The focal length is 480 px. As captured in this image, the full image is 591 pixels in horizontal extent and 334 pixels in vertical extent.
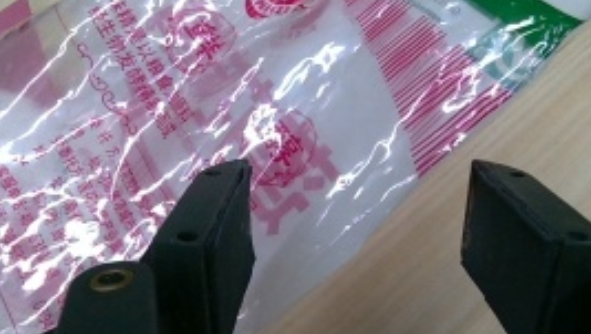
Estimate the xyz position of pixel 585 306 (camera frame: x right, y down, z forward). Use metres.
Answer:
(0.044, 0.021, 0.069)

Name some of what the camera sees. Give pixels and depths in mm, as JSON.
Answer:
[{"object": "packet", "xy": [191, 122], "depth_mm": 134}]

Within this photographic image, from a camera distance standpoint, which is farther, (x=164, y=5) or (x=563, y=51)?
(x=563, y=51)

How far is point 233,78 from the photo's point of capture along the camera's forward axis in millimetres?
136

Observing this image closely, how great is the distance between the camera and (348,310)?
133mm

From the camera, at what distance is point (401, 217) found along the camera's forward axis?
0.15 metres

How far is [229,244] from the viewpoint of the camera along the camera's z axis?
82mm

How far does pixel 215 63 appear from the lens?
0.14 meters

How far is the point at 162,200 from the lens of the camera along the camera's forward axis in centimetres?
12.8

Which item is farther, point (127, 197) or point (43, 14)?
point (43, 14)

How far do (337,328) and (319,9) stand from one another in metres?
0.09

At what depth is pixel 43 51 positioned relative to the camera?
0.479 feet

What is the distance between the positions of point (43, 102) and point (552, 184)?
150mm

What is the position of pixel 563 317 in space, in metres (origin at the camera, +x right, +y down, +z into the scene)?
(0.041, 0.023, 0.069)

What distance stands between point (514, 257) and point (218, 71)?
0.09 meters

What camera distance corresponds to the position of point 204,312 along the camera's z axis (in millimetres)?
74

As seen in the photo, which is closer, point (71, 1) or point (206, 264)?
point (206, 264)

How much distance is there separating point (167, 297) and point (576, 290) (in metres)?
0.06
